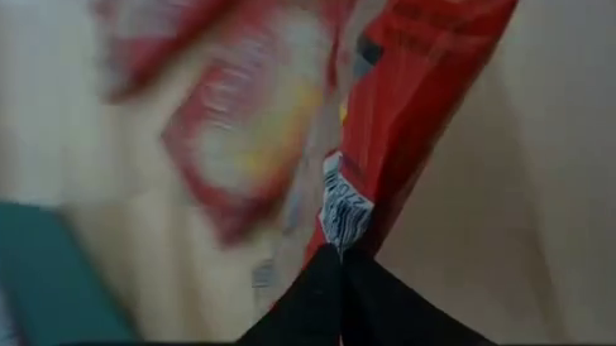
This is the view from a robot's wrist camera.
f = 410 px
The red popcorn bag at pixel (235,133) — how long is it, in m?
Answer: 0.144 m
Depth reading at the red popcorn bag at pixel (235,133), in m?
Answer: 0.261 m
